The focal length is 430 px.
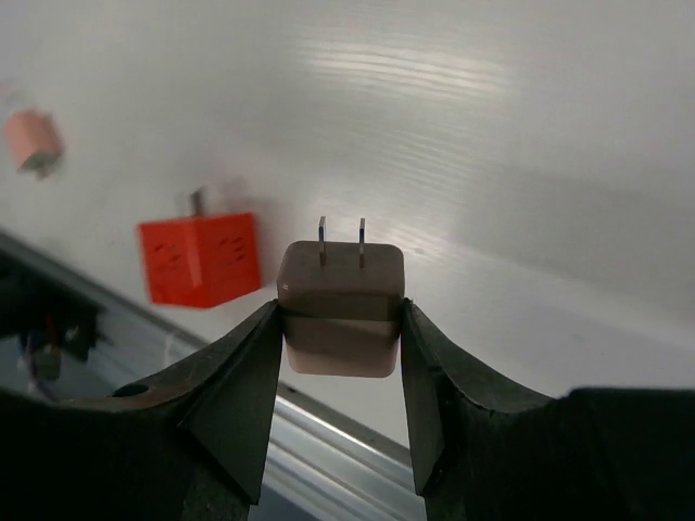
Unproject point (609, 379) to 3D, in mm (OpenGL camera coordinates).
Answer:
(134, -64, -224)

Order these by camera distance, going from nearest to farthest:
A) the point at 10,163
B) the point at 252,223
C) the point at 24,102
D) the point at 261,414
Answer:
the point at 261,414 < the point at 252,223 < the point at 24,102 < the point at 10,163

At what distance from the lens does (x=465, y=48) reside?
222 mm

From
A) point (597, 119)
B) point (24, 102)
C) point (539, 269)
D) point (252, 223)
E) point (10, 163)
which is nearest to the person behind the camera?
point (597, 119)

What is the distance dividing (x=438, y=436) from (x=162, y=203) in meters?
0.336

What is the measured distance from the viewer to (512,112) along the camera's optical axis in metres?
0.218

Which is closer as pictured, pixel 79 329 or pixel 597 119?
pixel 597 119

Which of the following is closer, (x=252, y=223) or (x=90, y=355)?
(x=252, y=223)

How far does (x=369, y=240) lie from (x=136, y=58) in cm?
24.2

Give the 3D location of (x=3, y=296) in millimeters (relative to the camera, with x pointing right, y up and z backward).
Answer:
(-368, -40, -440)

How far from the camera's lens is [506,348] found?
246 millimetres

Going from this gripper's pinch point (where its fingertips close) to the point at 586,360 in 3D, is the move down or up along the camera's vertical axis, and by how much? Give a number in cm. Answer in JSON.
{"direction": "down", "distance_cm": 3.6}

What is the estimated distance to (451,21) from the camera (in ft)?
0.729

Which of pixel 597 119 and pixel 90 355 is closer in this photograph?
pixel 597 119

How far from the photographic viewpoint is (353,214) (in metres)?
0.273

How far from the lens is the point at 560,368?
0.234 metres

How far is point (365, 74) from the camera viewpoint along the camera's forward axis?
0.818ft

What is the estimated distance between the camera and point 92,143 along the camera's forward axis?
1.244 ft

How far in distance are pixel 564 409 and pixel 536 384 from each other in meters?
0.228

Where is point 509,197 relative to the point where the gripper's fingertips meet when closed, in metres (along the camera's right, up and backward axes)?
(0.087, 0.051, -0.078)

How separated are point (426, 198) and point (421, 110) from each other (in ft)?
0.162

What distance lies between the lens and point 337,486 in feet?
1.077

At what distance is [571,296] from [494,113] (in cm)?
10.5

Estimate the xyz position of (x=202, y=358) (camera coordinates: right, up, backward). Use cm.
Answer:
(-3.4, -2.2, -9.4)

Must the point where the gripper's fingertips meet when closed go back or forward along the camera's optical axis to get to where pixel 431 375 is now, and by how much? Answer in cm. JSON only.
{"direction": "back", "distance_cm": 6.4}

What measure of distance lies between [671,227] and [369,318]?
15.9cm

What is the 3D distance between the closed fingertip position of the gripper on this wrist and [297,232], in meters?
0.156
